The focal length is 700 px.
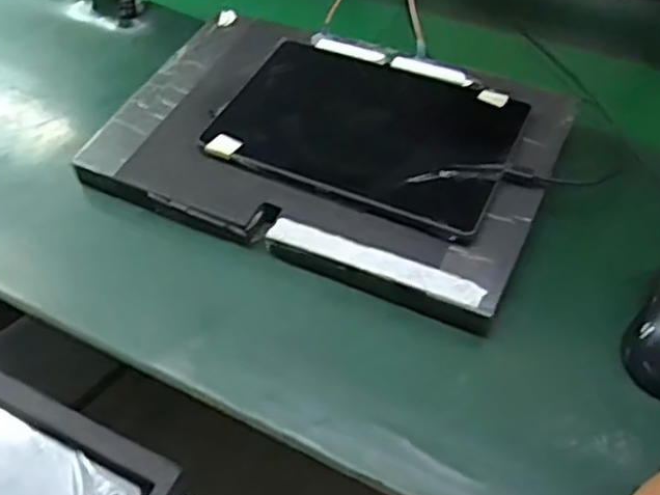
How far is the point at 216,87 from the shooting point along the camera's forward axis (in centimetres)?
65.3

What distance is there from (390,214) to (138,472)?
0.28 m

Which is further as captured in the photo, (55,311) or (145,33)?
(145,33)

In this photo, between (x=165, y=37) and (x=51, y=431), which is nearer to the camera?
(x=51, y=431)

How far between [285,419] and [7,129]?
16.50 inches

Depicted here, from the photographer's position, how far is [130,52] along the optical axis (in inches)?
29.92

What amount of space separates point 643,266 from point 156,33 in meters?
0.56

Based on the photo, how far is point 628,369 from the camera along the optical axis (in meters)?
0.51

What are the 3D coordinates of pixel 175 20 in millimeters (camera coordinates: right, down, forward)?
(-180, -265, 795)

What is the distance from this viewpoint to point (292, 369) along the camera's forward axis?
0.51 meters

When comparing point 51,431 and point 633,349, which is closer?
point 633,349

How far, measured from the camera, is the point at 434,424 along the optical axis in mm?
485

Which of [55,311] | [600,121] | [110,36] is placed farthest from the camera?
[110,36]

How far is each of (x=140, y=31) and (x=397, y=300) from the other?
0.46 meters

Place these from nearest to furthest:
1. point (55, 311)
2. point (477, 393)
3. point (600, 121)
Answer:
point (477, 393) < point (55, 311) < point (600, 121)

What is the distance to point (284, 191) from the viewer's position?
58.2 cm

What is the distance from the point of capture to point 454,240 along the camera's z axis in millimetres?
545

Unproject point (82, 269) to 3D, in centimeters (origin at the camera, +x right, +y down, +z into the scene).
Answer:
(-20.4, 1.7, 57.7)

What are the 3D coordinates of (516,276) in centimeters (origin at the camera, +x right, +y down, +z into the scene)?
(14.1, 2.1, 53.8)

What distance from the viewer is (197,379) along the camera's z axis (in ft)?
1.68

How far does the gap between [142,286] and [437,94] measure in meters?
0.31

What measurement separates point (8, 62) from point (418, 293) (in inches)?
21.36

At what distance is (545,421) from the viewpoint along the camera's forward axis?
49.0 centimetres
